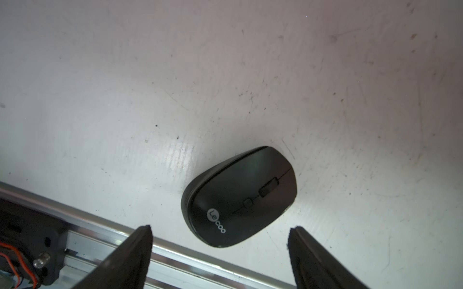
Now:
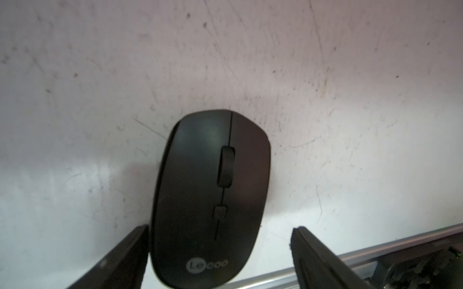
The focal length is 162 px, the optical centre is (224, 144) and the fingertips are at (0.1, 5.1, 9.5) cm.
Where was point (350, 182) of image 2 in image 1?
[426, 249]
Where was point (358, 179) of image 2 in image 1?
[435, 250]
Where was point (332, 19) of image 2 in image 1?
[436, 114]
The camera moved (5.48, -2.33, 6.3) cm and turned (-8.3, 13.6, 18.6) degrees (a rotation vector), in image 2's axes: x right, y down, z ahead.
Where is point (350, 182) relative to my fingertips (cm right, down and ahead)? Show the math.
In image 1: (426, 249)
Lens distortion: small, but non-square pixels can throw off triangulation
Depth ≈ 14.1 cm
Right of the camera ≈ 11.1 cm
Down from the camera ≈ 3.1 cm
From the fingertips = (right, down, depth) - fingertips = (11.1, 3.1, 14.1) - (0.1, 5.1, 9.5) = (11.0, -2.0, 4.6) cm
Is that point where the fingertips would close? no
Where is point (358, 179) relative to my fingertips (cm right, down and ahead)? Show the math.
In image 1: (435, 250)
Lens distortion: small, but non-square pixels can throw off triangulation
Depth ≈ 14.3 cm
Right of the camera ≈ 11.9 cm
Down from the camera ≈ 2.9 cm
From the fingertips = (right, down, depth) - fingertips = (11.9, 2.9, 14.3) - (0.1, 5.1, 9.5) = (11.8, -2.2, 4.8) cm
Is that point where the fingertips would close? no
